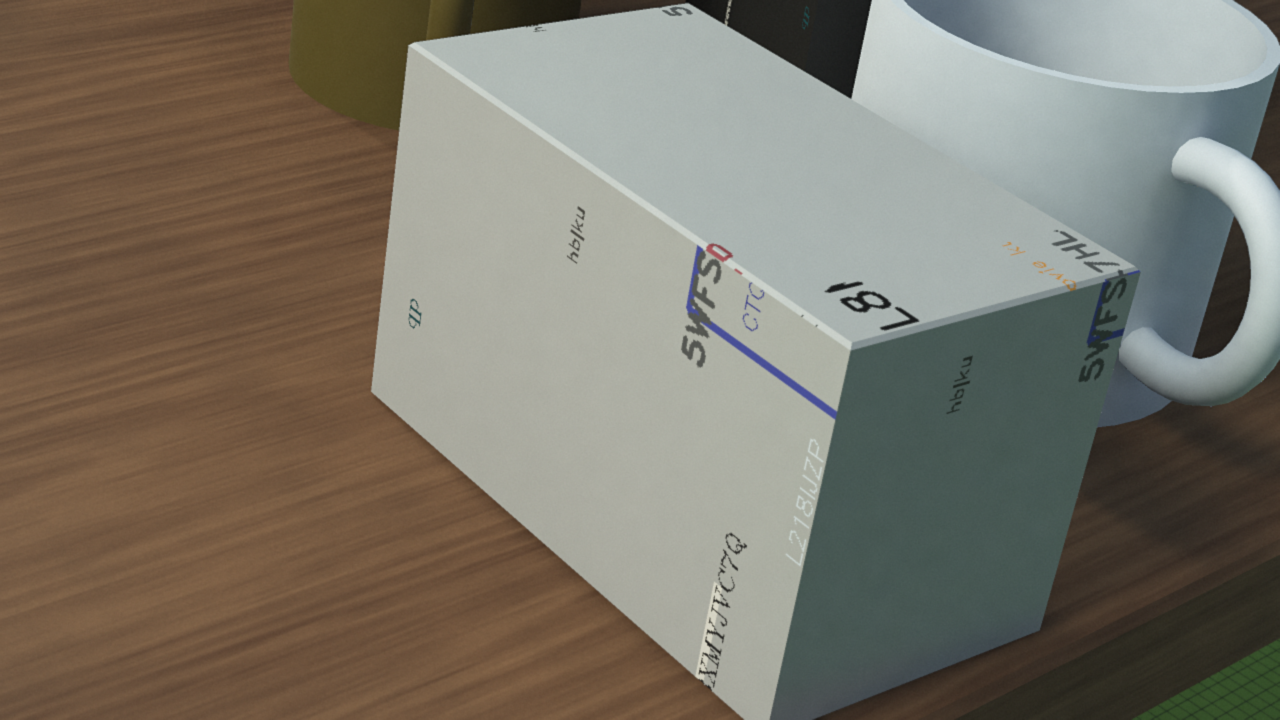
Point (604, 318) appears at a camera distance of 41.2 centimetres.
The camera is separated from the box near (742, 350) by 38.4 centimetres.
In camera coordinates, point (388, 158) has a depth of 57.9 centimetres.
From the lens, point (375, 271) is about 52.7 centimetres away.
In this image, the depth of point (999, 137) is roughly 48.1 centimetres.
